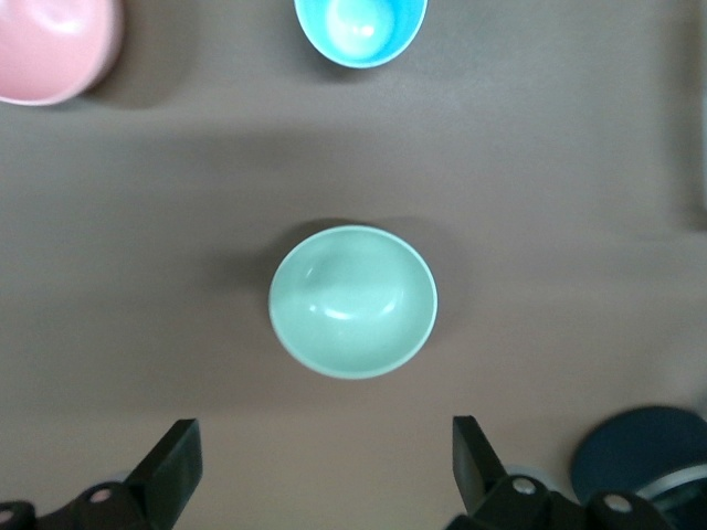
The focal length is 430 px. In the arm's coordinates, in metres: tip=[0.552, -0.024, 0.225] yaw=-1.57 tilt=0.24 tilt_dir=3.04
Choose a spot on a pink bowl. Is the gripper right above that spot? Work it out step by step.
Pink bowl: at (44, 51)
Where the gripper would land: (346, 247)
Error right in the image ≈ -0.222 m
Error up in the image ≈ 0.157 m
Image right, in the arm's axes = (cos(yaw), sin(yaw)) = (cos(-1.57), sin(-1.57)) = (0.001, -1.000)
Image up, in the arm's axes = (-sin(yaw), cos(yaw)) = (1.000, 0.001)
Move = error right * image right + error up * image up = -0.222 * (0.001, -1.000) + 0.157 * (1.000, 0.001) = (0.157, 0.222) m
New position = tip + move = (0.552, -0.024) + (0.157, 0.222) = (0.709, 0.198) m
Distance to move = sqrt(0.157^2 + 0.222^2) = 0.272 m
Lined up (within 0.02 m)? 0.272 >= 0.02, so no
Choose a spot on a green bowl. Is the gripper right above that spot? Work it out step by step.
Green bowl: at (355, 299)
Where the gripper would land: (346, 247)
Error right in the image ≈ 0.007 m
Error up in the image ≈ -0.053 m
Image right, in the arm's axes = (cos(yaw), sin(yaw)) = (cos(-1.57), sin(-1.57)) = (0.001, -1.000)
Image up, in the arm's axes = (-sin(yaw), cos(yaw)) = (1.000, 0.001)
Move = error right * image right + error up * image up = 0.007 * (0.001, -1.000) + (-0.053) * (1.000, 0.001) = (-0.053, -0.007) m
New position = tip + move = (0.552, -0.024) + (-0.053, -0.007) = (0.499, -0.031) m
Distance to move = sqrt((-0.053)^2 + (-0.007)^2) = 0.053 m
Lined up (within 0.02 m)? 0.053 >= 0.02, so no
